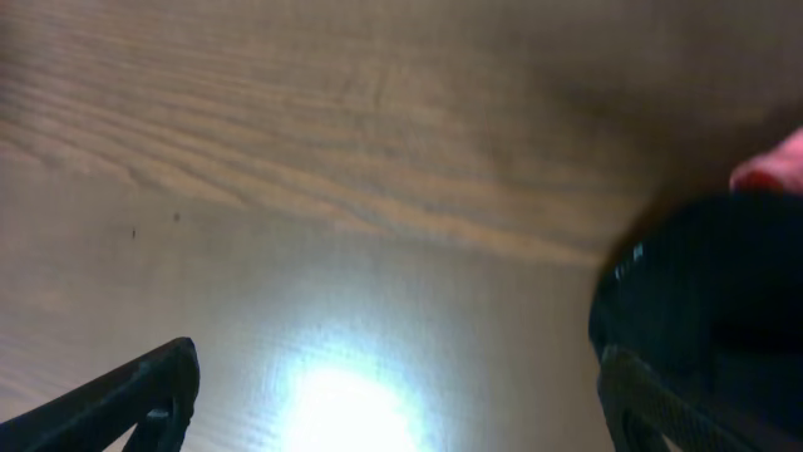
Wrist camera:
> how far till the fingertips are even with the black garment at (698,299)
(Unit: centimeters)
9.1cm.
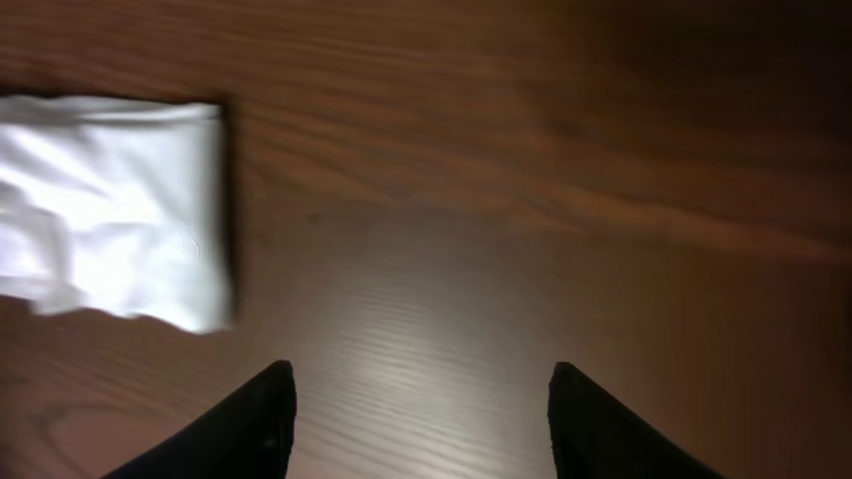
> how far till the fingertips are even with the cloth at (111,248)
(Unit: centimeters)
19.5cm.
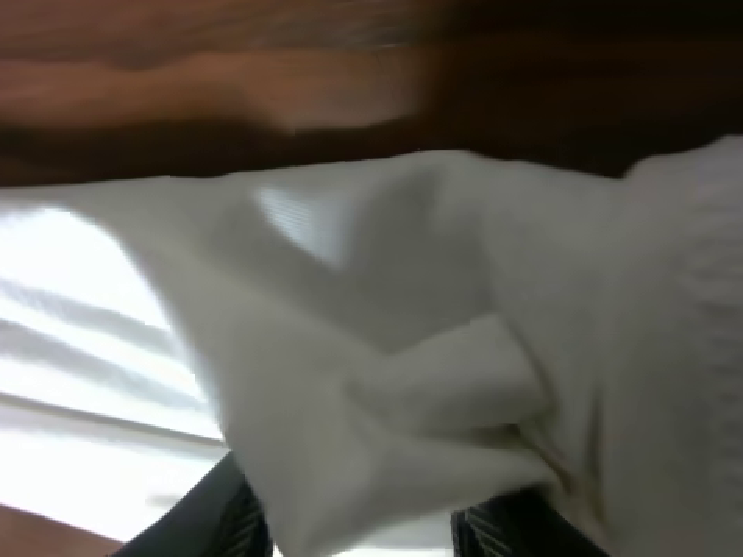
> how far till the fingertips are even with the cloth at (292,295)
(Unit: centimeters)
1.2cm.
